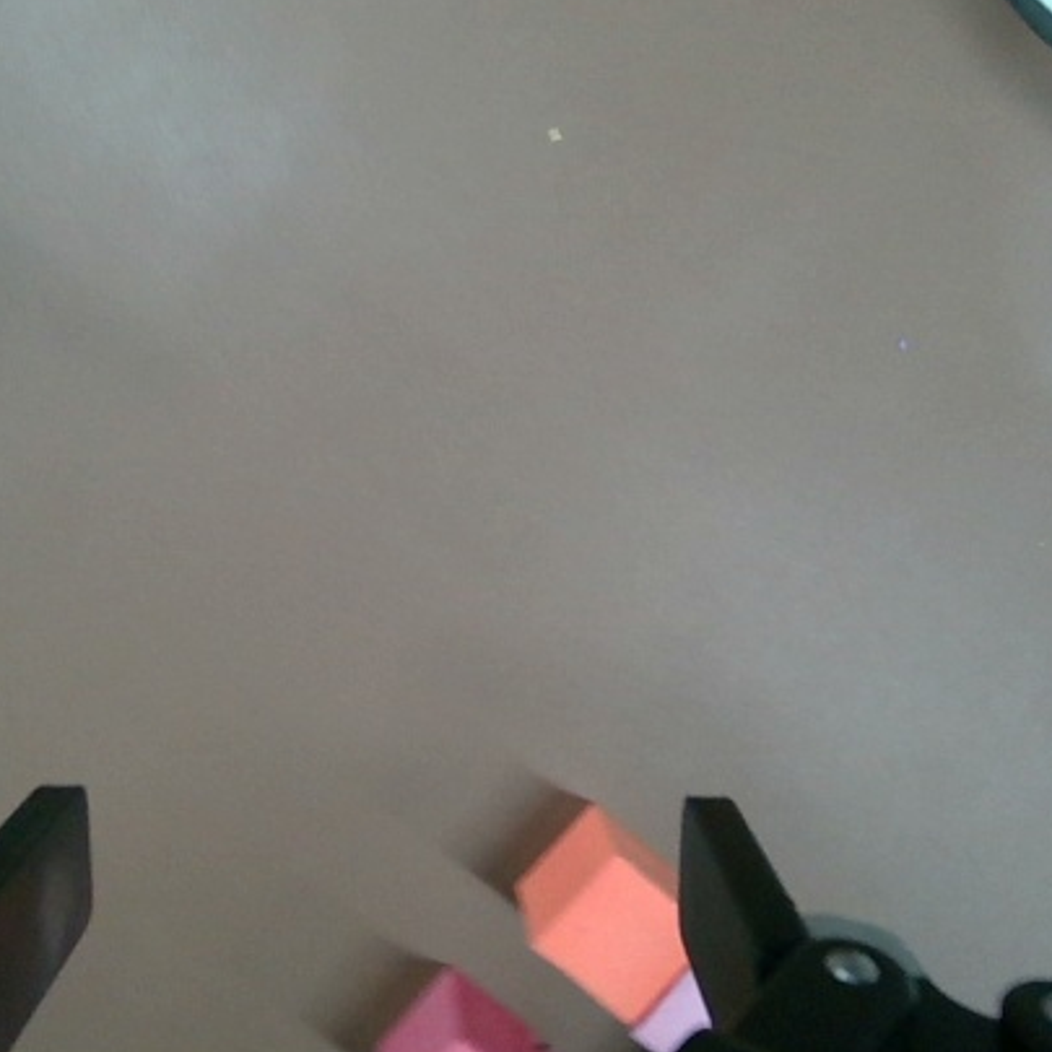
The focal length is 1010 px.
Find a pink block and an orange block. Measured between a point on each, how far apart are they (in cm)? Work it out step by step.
Pink block: at (455, 1035), depth ~ 46.5 cm
Orange block: at (601, 897), depth ~ 45.6 cm
Difference across the image ~ 9.5 cm
Depth difference = 46.5 - 45.6 = 0.9 cm
Total distance = sqrt(difference across the image**2 + depth difference**2) = sqrt(9.5**2 + 0.9**2) = 9.5 cm
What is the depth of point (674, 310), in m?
0.499
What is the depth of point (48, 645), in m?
0.497
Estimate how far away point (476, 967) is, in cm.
52.3
